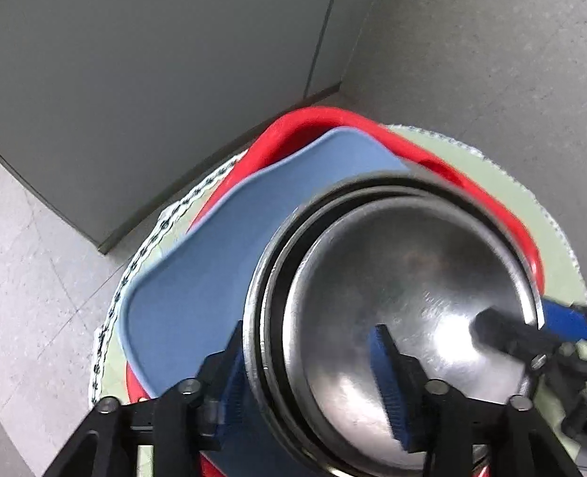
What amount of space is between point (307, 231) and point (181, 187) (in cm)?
110.5

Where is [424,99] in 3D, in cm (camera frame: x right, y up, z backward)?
(60.8, 66.1, -115.9)

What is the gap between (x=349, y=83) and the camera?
4.676 ft

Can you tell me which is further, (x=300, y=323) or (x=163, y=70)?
(x=163, y=70)

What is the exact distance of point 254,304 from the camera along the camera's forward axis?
0.374ft

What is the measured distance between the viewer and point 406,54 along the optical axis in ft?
3.45

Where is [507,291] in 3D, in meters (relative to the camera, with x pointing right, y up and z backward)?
(0.130, -0.033, -0.140)

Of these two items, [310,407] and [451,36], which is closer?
[310,407]

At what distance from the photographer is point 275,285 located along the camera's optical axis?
0.12 meters

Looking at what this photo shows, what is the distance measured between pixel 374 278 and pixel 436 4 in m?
1.26

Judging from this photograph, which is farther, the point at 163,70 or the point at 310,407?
the point at 163,70

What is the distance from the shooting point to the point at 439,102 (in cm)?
110.4

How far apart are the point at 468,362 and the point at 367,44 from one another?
1471 mm

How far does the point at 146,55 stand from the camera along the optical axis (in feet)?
1.72

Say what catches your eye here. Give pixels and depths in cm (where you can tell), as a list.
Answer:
- red square dish [310,124]
- round pale green checked mat [555,247]: 29.5 cm
- grey panel [144,44]: 49.1 cm
- blue square plate [196,285]

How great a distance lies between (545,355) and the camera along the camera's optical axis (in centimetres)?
10.4

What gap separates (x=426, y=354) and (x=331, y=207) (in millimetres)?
93

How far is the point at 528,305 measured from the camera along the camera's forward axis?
134 millimetres
